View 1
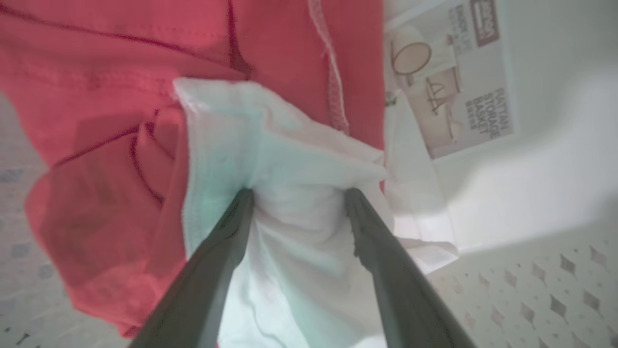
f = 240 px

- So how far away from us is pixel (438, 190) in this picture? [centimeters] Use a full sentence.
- In camera coordinates, pixel (438, 190) has a depth of 12.0cm.
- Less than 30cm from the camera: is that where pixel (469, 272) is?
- Yes
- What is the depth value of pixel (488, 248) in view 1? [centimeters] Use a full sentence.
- As far as I can tell, pixel (488, 248) in view 1 is 13.3cm from the camera.
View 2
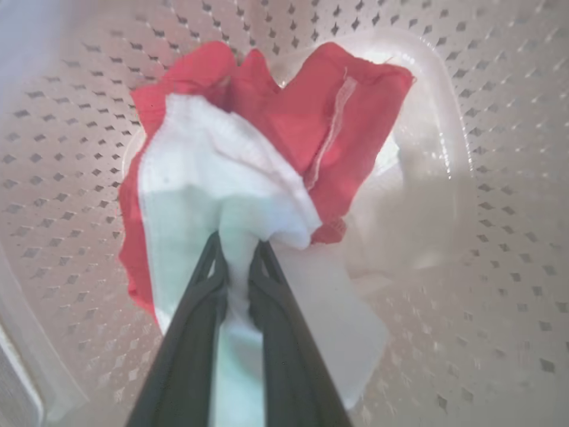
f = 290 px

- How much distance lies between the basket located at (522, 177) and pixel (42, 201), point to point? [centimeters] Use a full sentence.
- As the crow flies, the basket located at (522, 177) to pixel (42, 201) is 25.6cm.
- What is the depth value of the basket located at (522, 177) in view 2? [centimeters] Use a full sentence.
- The distance from the camera to the basket located at (522, 177) in view 2 is 14.8cm.
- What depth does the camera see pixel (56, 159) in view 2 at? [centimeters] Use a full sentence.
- Pixel (56, 159) in view 2 is at a depth of 15.1cm.
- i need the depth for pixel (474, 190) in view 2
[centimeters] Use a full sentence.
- The z-distance from the camera to pixel (474, 190) in view 2 is 18.7cm.
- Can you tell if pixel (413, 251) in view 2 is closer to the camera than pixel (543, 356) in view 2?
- No
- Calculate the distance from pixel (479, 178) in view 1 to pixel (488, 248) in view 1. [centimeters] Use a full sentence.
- Pixel (488, 248) in view 1 lies at a distance from pixel (479, 178) in view 1 of about 5.0cm.
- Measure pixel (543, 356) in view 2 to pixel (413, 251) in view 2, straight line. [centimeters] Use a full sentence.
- A string stretched from pixel (543, 356) in view 2 to pixel (413, 251) in view 2 would measure 10.5cm.
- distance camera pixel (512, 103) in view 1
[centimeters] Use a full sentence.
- From where the picture was taken, pixel (512, 103) in view 1 is about 9.4cm away.
